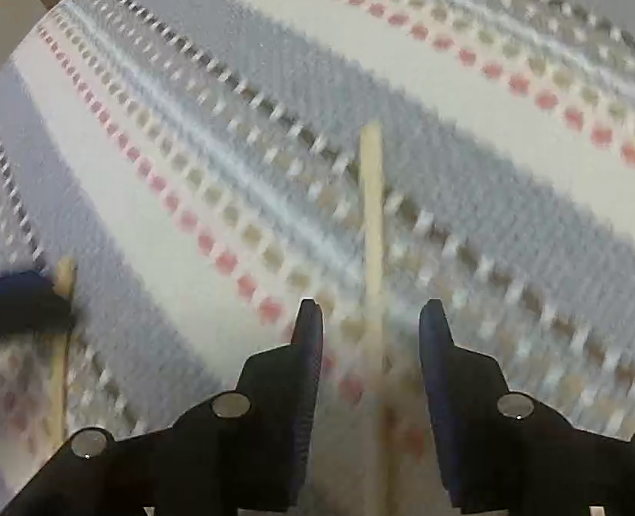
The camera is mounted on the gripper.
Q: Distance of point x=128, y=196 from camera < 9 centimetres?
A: No
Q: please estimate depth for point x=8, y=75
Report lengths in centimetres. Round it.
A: 27 centimetres
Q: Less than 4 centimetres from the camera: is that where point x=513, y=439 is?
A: No
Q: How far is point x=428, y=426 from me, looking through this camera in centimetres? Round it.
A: 14 centimetres
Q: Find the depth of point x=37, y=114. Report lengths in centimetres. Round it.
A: 24 centimetres
